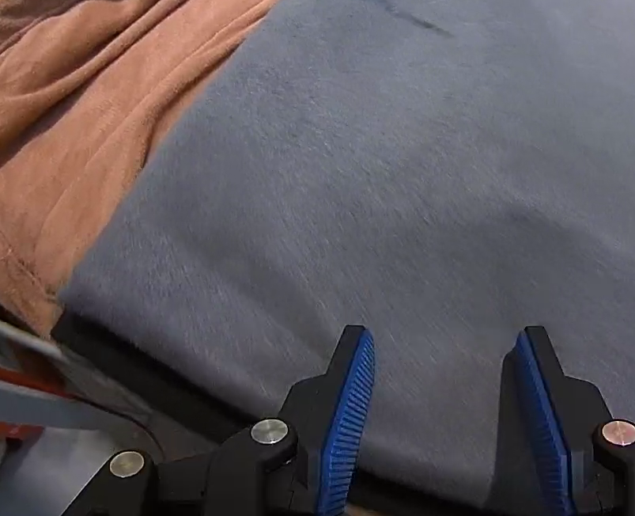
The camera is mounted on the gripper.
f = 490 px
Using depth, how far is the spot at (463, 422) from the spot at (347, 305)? around 0.040 m
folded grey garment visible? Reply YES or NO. YES
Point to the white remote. not in this picture
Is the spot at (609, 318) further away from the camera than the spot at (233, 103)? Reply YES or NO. NO
